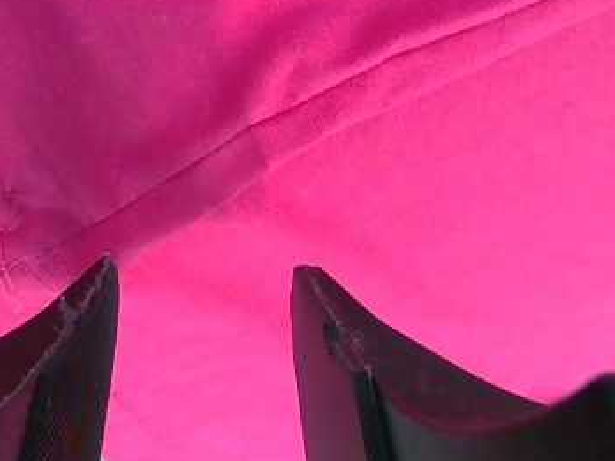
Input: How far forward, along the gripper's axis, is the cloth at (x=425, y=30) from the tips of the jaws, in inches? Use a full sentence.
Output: Counting only the direction the gripper points, the cloth at (x=425, y=30) is ahead of the jaw tips by 1.8 in.
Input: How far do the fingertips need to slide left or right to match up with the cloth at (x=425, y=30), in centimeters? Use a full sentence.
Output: The side offset from the fingertips to the cloth at (x=425, y=30) works out to 4.9 cm right.
